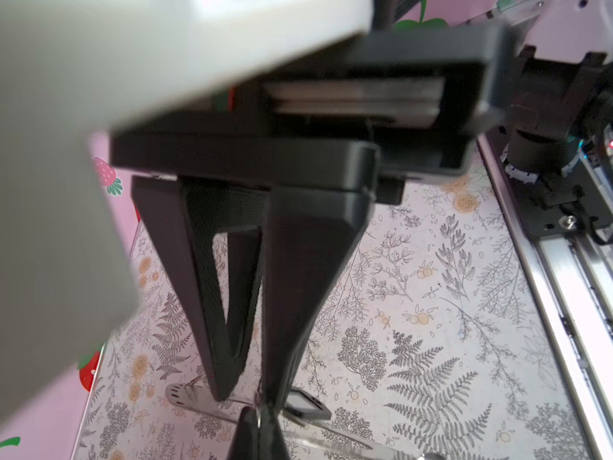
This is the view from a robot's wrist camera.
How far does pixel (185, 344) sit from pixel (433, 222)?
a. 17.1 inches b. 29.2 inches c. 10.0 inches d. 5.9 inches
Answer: a
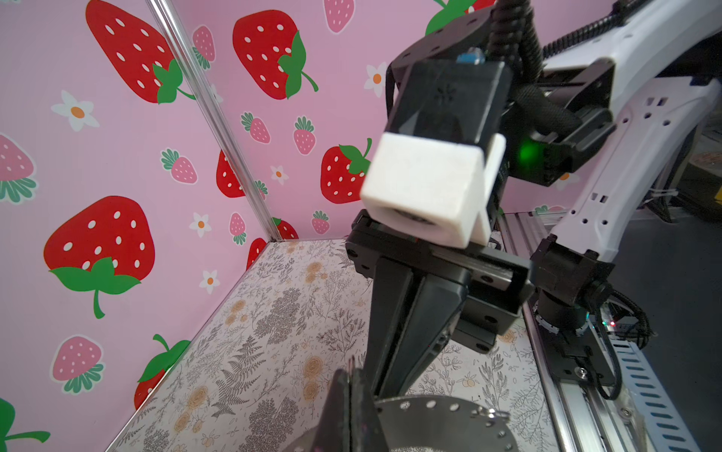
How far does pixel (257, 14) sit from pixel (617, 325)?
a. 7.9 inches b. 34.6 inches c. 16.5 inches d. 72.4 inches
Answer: b
